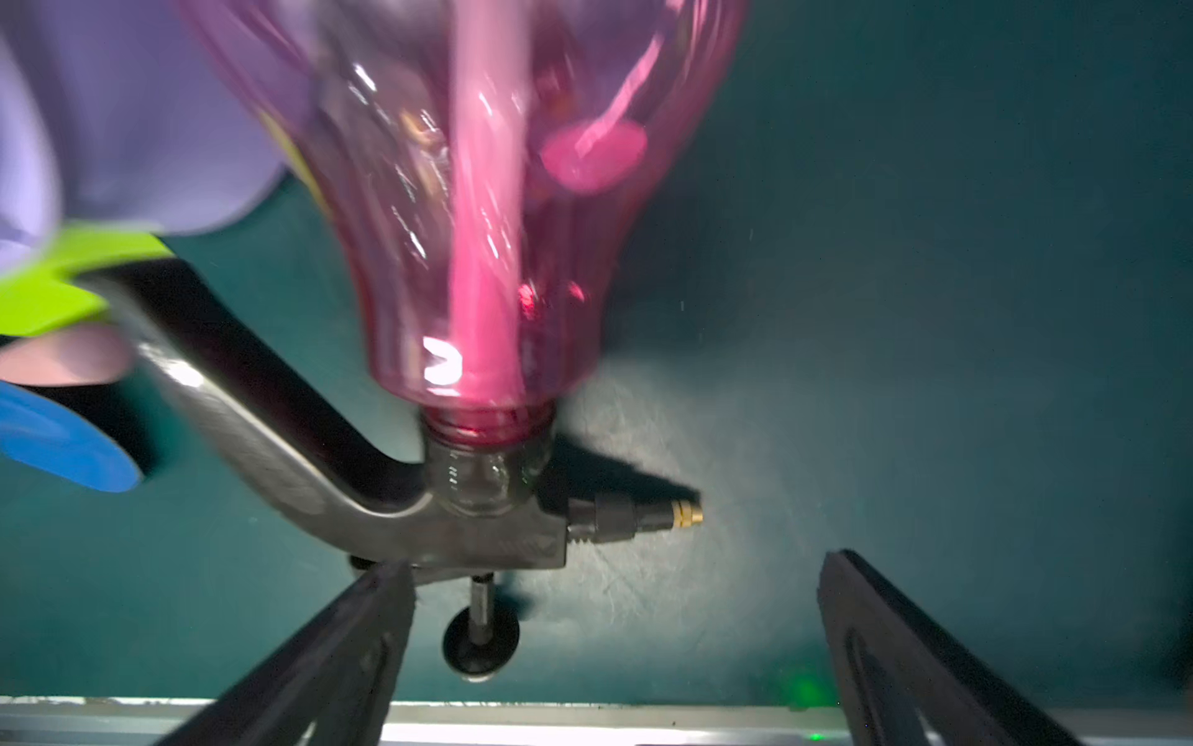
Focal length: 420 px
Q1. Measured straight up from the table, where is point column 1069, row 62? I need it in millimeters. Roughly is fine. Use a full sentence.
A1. Point column 1069, row 62 is 0 mm above the table.

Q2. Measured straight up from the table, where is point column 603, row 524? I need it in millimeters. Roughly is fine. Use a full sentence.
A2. Relative to the table, the height of point column 603, row 524 is 29 mm.

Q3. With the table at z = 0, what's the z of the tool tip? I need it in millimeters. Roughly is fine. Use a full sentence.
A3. To bring its tips level with the table, the hand must descend 105 mm.

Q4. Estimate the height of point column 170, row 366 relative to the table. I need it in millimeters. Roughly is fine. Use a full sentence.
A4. Relative to the table, the height of point column 170, row 366 is 95 mm.

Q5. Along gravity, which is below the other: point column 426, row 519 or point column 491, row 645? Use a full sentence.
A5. Of point column 426, row 519 and point column 491, row 645, point column 491, row 645 is lower.

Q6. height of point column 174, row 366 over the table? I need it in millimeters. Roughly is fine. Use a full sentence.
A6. Relative to the table, the height of point column 174, row 366 is 94 mm.

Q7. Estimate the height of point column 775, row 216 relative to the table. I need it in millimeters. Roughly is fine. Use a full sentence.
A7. Measured up from the table, point column 775, row 216 is at 0 mm.

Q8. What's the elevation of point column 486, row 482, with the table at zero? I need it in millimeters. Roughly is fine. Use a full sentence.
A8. Point column 486, row 482 is 78 mm above the table.

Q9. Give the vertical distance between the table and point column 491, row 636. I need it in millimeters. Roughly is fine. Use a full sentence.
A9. Point column 491, row 636 is 19 mm above the table.

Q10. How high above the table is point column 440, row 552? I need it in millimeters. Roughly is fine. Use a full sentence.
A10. Measured up from the table, point column 440, row 552 is at 61 mm.

